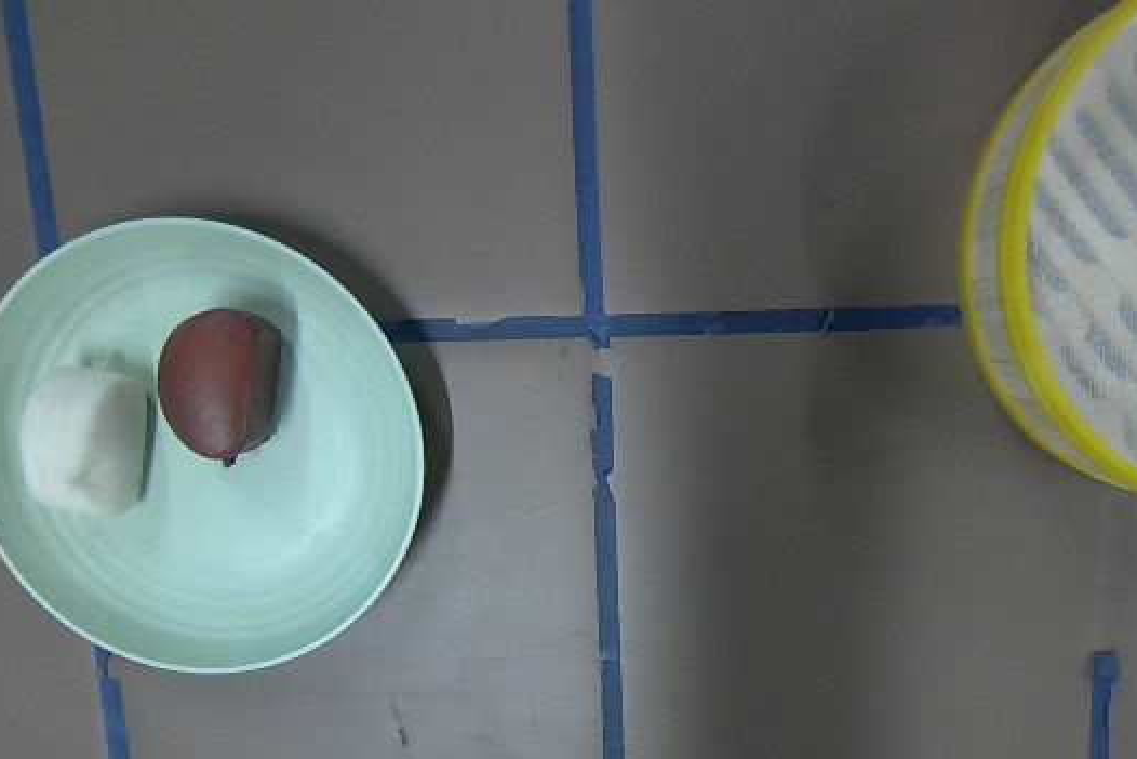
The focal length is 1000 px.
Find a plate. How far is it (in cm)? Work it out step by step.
Location: (243, 563)
Endpoints: (205, 221), (205, 671)
Apparent span = 671 − 221 = 450 px
Actual span ≈ 20.0 cm
Depth = focal length × actual span ÷ apparent span = 1000 × 20.0 ÷ 450 = 44.4 cm
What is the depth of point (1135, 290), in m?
0.431
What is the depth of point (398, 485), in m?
0.452
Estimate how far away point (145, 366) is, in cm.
45.3
